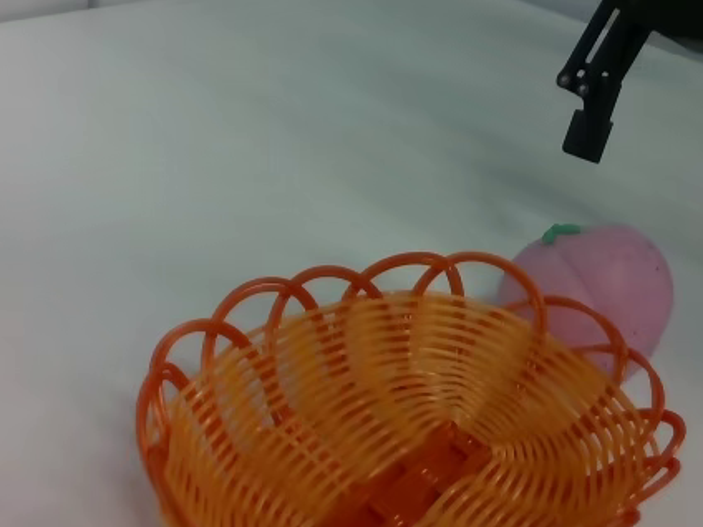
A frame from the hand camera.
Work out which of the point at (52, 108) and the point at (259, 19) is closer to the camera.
Going with the point at (52, 108).

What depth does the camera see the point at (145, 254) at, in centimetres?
Estimated at 35.6 cm.

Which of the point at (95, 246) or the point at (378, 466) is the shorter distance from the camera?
The point at (378, 466) is nearer.

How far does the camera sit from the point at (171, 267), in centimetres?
35.3 cm from the camera.

